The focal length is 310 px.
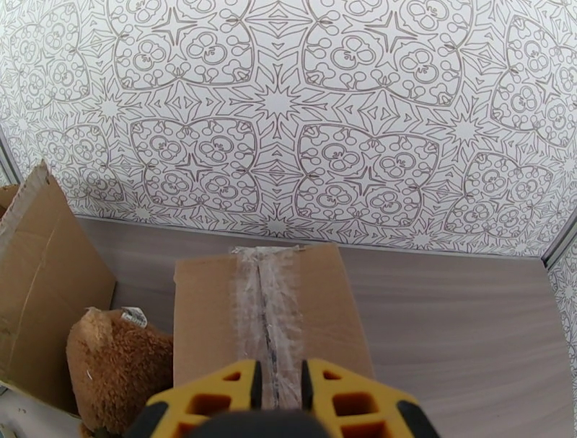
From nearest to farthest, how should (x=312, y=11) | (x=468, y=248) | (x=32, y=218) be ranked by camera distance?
(x=32, y=218) → (x=312, y=11) → (x=468, y=248)

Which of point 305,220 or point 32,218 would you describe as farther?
point 305,220

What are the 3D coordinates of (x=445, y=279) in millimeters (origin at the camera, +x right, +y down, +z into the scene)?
(253, 93, 418)

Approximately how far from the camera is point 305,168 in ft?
1.328

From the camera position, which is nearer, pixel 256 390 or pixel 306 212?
pixel 256 390

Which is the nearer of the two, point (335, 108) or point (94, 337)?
point (94, 337)

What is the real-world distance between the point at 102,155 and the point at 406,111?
0.454 m

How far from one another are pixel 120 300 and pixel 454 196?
519 mm

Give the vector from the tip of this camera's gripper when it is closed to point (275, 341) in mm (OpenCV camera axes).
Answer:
(-8, 33, 104)

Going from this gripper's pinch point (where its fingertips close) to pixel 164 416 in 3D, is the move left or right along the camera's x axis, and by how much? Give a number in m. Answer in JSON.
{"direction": "left", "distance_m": 0.030}

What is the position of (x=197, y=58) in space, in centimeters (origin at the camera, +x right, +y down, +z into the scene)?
(-10.3, -19.1, 30.7)

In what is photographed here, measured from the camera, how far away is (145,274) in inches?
16.36

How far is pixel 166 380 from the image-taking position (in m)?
0.234

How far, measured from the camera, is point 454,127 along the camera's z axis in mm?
327

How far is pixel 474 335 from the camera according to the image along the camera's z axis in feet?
1.135

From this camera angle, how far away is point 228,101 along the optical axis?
1.132ft

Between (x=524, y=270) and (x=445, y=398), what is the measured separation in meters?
0.312

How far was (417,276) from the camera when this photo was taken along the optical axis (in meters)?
0.424

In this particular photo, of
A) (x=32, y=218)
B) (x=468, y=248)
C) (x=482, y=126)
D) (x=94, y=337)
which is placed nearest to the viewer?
(x=94, y=337)

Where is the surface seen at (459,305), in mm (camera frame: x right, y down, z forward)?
(264, 129, 382)

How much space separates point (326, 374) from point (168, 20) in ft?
1.209

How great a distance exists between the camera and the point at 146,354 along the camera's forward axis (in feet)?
0.722

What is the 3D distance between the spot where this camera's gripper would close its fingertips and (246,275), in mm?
142

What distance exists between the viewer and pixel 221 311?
0.690 ft

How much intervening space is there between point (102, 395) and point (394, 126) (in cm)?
42.1

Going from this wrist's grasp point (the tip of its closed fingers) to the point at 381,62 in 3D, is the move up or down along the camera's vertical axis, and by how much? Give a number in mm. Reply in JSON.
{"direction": "up", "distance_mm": 225}

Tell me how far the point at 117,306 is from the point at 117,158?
230mm
